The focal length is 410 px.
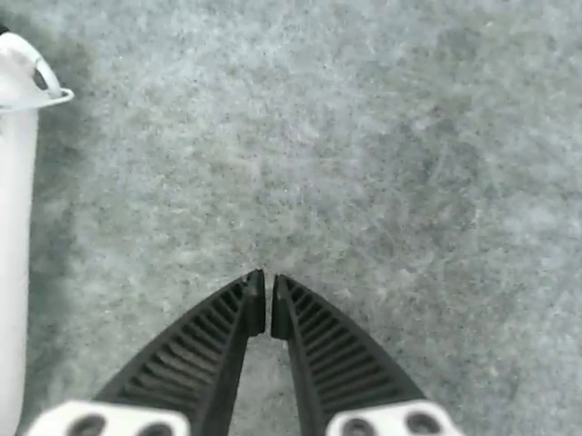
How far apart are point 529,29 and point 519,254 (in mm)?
80

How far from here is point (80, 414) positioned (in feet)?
0.23

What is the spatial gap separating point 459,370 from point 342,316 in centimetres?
5.5

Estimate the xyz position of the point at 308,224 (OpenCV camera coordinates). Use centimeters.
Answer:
(0.3, 0.2, 13.7)

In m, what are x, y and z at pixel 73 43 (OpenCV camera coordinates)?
(-0.077, -0.060, 0.140)

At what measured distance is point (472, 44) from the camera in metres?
0.14

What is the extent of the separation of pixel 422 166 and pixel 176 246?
0.09m

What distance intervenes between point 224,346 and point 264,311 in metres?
0.03

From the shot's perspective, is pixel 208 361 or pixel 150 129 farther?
pixel 150 129

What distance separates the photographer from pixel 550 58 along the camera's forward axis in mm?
145

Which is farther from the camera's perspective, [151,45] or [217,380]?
[151,45]

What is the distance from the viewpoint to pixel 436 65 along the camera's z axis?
143 millimetres

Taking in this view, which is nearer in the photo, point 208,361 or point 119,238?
point 208,361

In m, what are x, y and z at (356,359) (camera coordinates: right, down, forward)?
(0.013, 0.032, 0.093)

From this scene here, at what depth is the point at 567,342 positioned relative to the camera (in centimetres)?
13.6

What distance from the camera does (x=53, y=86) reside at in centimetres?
13.1

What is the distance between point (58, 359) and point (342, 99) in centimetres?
12.6

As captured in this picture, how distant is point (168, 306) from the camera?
13.4cm

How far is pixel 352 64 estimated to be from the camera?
14.2 cm

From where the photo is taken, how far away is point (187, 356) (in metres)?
0.09

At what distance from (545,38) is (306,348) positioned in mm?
136
